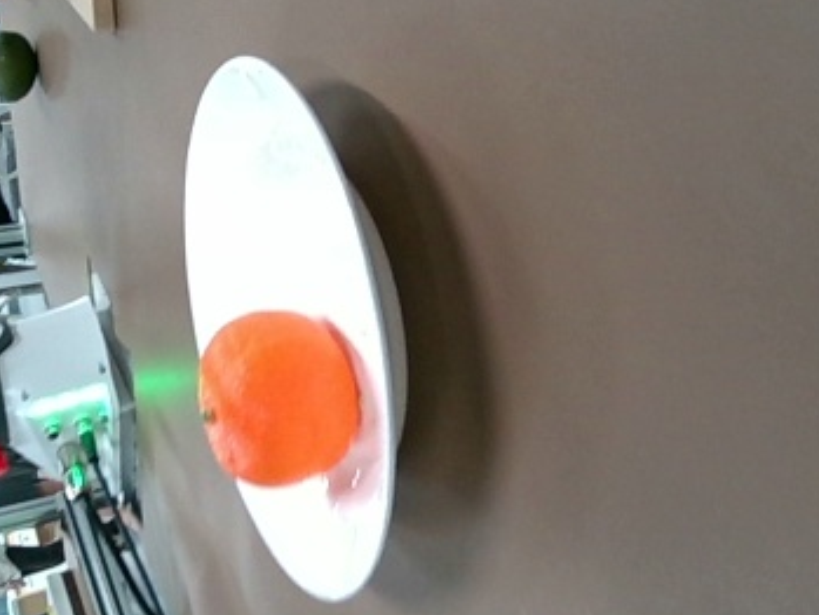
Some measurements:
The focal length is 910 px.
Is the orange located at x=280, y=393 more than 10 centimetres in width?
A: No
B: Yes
A
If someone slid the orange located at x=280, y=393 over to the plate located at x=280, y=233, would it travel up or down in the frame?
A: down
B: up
B
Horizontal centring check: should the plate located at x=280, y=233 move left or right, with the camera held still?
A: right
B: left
A
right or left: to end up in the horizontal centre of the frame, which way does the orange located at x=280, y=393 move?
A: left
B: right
B
